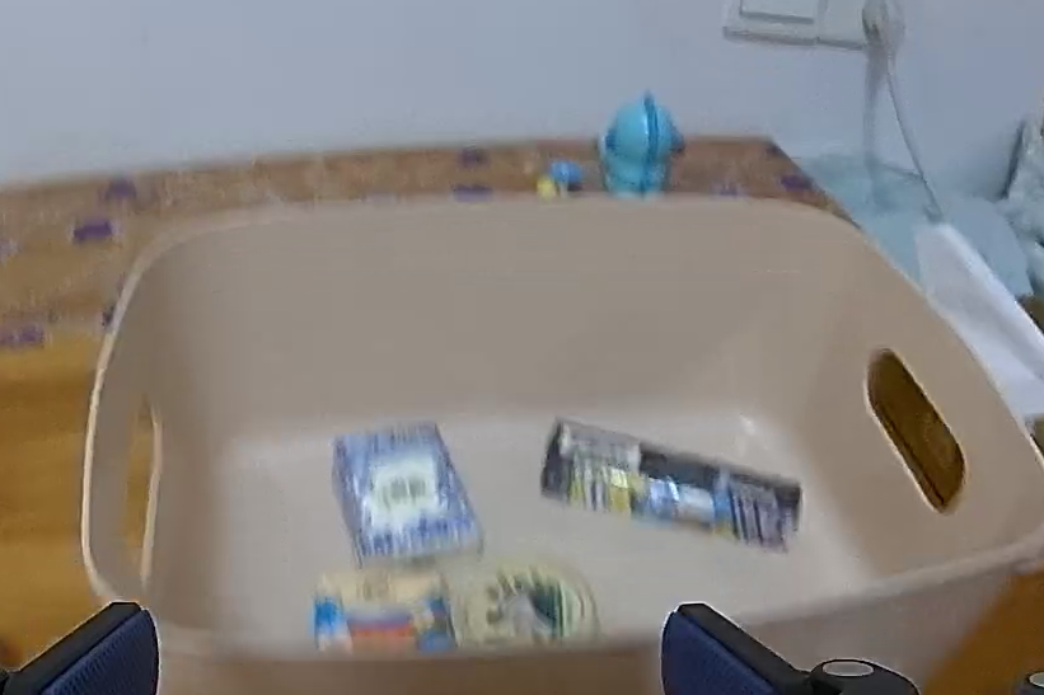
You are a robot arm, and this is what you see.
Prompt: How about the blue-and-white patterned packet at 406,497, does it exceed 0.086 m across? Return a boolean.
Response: False

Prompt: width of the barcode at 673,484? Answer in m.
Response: Roughly 0.033 m.

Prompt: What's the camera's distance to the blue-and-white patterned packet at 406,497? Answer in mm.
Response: Roughly 375 mm.

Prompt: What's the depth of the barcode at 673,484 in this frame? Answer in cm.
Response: Roughly 38.2 cm.

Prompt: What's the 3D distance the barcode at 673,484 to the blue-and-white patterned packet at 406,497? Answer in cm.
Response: Roughly 11.1 cm.

